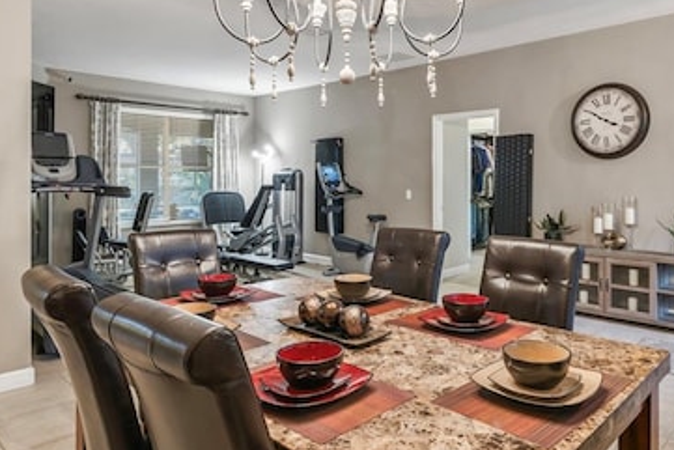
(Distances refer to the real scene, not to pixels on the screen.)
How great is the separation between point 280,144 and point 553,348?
286 inches

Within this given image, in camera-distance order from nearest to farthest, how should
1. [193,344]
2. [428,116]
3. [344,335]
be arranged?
[193,344]
[344,335]
[428,116]

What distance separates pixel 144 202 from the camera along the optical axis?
5.65 m

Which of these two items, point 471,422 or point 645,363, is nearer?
point 471,422

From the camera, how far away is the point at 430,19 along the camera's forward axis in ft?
13.4

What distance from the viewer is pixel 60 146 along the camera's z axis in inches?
170

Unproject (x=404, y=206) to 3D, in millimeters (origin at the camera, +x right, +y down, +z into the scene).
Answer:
(906, -261, 6249)

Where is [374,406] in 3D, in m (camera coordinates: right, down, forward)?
(0.10, 0.42, 1.18)

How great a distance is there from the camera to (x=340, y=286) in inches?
79.7

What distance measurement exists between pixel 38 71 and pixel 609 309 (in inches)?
284

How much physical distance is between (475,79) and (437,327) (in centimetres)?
424

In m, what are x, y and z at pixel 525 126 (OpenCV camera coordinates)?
(2.00, -1.05, 4.84)

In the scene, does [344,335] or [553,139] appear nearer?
[344,335]

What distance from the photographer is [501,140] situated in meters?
5.00

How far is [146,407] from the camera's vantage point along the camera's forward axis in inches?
42.7

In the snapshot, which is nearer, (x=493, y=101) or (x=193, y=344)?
(x=193, y=344)

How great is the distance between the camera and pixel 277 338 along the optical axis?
67.2 inches

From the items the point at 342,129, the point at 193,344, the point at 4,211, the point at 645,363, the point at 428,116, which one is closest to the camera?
the point at 193,344

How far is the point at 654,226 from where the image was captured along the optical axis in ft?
13.2

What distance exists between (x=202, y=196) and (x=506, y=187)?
5.02 metres

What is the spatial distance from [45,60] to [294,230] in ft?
12.0

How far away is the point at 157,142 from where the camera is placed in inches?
315

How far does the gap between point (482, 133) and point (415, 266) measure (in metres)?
6.73
